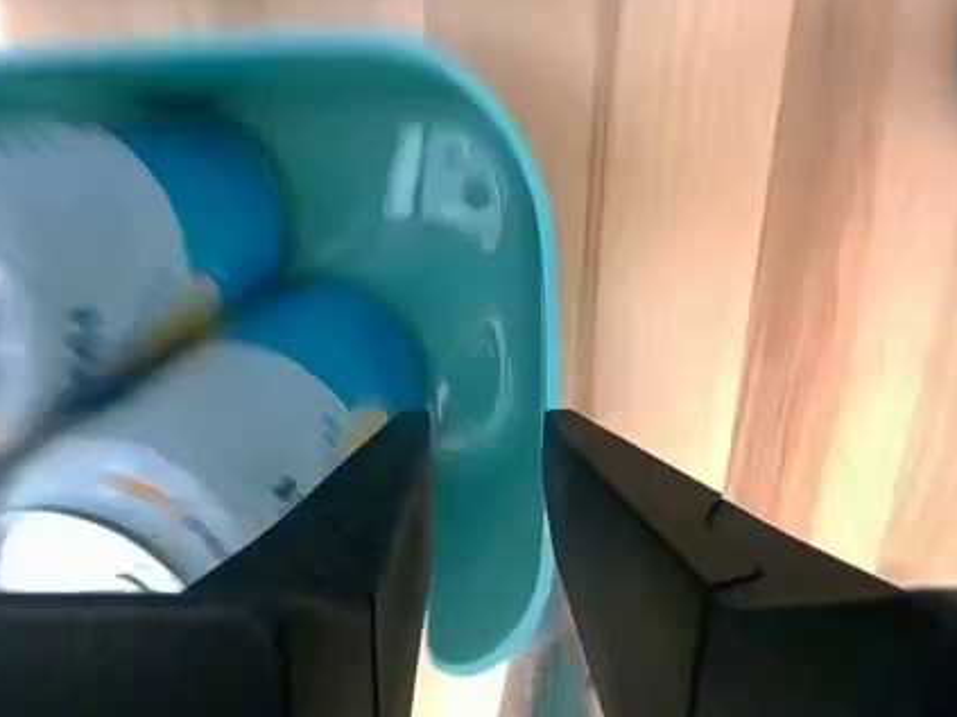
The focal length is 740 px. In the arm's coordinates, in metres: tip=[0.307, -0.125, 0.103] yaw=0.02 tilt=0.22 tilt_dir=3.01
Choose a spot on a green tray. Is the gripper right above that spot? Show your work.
Green tray: pixel (489, 200)
Spot straight below the gripper: (549, 269)
Error right in the picture ≈ -0.018 m
Error up in the picture ≈ 0.019 m
Picture right, in the arm's axes = (cos(yaw), sin(yaw)) = (cos(0.02), sin(0.02)) = (1.000, 0.020)
Picture up, in the arm's axes = (-sin(yaw), cos(yaw)) = (-0.020, 1.000)
Move = error right * picture right + error up * picture up = -0.018 * (1.000, 0.020) + 0.019 * (-0.020, 1.000) = (-0.018, 0.019) m
Goal = tip + move = (0.307, -0.125) + (-0.018, 0.019) = (0.289, -0.106) m
Distance to move = sqrt((-0.018)^2 + 0.019^2) = 0.026 m
Lined up (within 0.02 m)? 0.026 >= 0.02, so no
